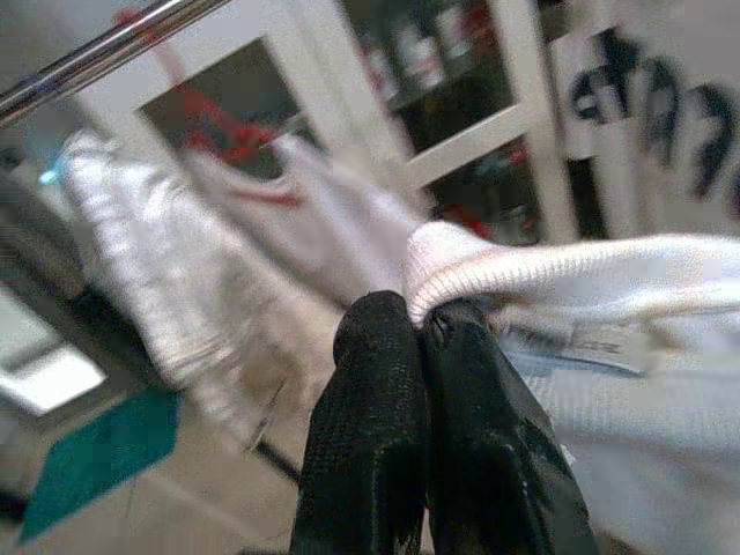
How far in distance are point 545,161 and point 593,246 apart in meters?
0.953

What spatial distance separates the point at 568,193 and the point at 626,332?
101.1 centimetres

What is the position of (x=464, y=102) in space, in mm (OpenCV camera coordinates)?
(173, -338, 899)

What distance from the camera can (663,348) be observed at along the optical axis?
103 millimetres

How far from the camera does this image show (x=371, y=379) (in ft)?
0.214

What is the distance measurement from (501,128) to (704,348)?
2.866 feet

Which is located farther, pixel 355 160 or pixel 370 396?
pixel 355 160

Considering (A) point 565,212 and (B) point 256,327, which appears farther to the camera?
(A) point 565,212

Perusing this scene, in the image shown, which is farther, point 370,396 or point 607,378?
point 607,378

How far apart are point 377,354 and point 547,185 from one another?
1.020 metres

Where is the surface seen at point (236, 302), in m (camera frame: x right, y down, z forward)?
(-0.111, 0.020, 0.376)

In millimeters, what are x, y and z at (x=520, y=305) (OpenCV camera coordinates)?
(29, 6, 92)

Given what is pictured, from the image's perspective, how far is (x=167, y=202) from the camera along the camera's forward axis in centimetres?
33.2

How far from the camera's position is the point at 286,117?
824mm

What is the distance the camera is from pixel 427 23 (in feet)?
2.738

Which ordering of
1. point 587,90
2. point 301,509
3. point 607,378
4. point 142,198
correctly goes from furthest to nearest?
point 587,90, point 142,198, point 607,378, point 301,509

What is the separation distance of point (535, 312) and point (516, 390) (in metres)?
0.033

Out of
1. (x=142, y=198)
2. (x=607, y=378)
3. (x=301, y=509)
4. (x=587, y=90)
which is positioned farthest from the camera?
(x=587, y=90)

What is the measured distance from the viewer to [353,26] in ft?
2.542

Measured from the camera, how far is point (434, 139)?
923 mm

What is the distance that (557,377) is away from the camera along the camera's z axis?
0.101 metres

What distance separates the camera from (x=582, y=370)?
103 mm

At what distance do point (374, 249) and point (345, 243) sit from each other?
23 millimetres
